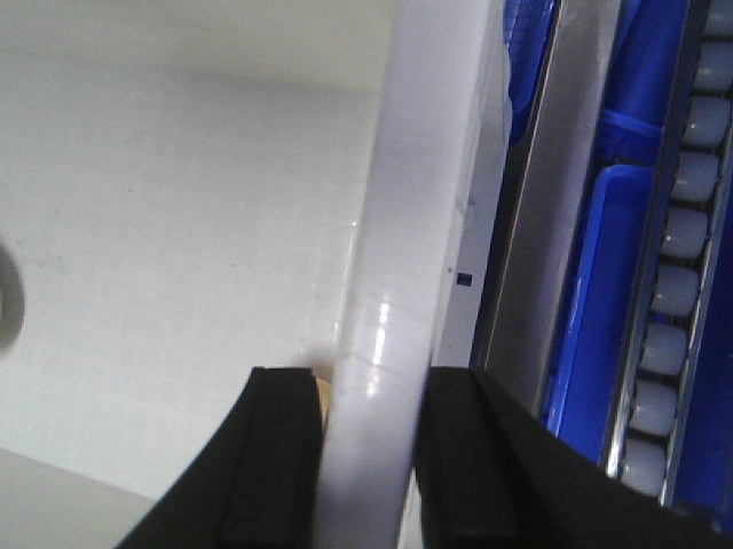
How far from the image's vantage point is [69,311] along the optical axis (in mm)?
361

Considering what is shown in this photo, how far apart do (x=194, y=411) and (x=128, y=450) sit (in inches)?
1.96

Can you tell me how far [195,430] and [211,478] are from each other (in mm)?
287

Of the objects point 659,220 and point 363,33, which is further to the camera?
point 659,220

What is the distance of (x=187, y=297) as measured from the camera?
0.342 m

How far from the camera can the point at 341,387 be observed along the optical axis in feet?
0.316

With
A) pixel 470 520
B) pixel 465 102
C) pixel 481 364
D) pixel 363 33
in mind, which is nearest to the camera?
pixel 470 520

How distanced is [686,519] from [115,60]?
1.215 feet

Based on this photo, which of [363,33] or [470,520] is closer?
[470,520]

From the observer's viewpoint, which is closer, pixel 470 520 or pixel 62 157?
pixel 470 520

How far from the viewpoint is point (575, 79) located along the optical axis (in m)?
0.358

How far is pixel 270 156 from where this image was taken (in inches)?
12.80

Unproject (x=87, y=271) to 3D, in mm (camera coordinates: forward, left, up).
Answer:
(359, 175, -10)

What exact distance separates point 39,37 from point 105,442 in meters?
0.250

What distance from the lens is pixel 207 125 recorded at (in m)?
0.334

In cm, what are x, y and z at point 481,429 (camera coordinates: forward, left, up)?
(9.5, -1.9, -2.9)

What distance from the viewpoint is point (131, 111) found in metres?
0.347

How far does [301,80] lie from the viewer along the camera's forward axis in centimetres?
31.7

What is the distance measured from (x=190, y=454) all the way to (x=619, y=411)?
0.262 m

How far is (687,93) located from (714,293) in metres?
0.129

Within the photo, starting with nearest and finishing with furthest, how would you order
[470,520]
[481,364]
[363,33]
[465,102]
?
[470,520], [465,102], [363,33], [481,364]

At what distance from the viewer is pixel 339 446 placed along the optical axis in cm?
9.5

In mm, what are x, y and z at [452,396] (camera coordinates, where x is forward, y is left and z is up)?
(102, -16, -25)
